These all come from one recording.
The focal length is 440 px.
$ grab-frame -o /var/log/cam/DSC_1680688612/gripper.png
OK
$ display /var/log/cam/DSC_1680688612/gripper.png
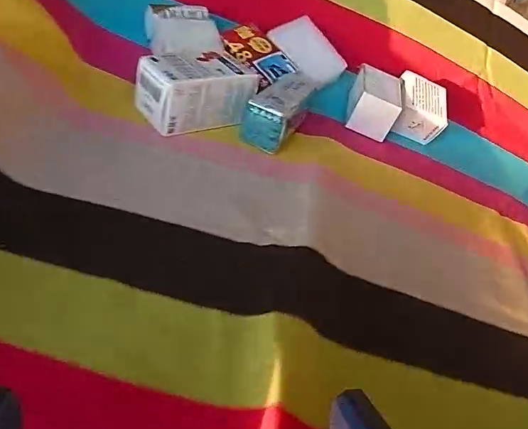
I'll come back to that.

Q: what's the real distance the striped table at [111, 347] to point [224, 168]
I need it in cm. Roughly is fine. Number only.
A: 13
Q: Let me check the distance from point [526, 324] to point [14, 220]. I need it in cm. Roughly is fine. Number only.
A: 30
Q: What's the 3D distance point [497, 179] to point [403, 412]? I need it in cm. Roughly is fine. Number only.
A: 28
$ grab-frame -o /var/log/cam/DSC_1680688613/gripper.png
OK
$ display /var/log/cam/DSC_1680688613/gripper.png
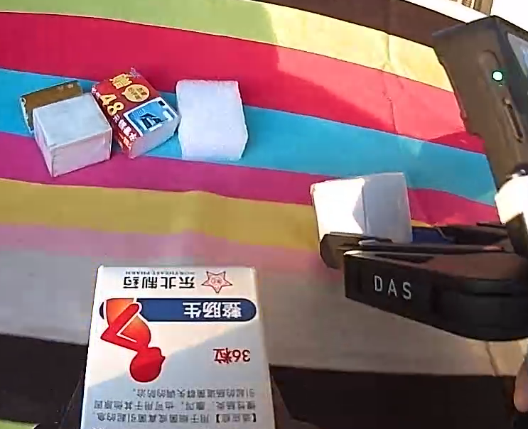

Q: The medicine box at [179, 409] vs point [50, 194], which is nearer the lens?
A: medicine box at [179, 409]
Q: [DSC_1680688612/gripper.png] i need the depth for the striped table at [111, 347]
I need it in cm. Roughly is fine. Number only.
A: 15
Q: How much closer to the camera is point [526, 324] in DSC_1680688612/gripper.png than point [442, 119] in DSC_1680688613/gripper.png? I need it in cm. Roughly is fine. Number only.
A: 16
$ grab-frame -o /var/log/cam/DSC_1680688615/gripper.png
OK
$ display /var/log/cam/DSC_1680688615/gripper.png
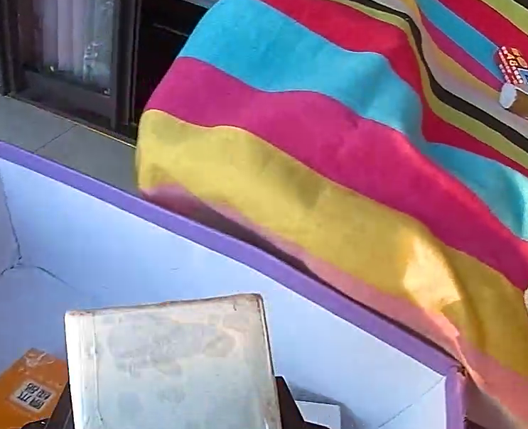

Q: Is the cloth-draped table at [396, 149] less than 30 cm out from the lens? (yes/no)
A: Yes.
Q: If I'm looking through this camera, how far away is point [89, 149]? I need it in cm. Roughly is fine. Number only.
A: 115
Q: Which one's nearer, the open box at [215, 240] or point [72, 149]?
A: open box at [215, 240]
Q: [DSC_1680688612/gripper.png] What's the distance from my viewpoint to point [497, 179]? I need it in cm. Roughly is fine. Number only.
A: 37
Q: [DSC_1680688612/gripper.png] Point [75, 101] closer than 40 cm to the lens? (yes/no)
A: Yes.
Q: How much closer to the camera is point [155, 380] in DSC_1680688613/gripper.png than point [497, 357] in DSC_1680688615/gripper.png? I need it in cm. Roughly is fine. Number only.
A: 8
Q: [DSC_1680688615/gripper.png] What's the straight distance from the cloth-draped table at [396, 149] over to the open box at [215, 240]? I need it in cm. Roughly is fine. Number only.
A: 10
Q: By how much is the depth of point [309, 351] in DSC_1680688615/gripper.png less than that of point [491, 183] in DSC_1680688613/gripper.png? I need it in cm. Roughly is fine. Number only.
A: 14
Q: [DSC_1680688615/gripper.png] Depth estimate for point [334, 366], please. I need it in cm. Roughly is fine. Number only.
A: 23
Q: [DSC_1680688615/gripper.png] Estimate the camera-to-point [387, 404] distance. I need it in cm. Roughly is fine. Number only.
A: 23
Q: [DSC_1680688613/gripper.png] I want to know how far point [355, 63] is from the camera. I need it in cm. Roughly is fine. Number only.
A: 38
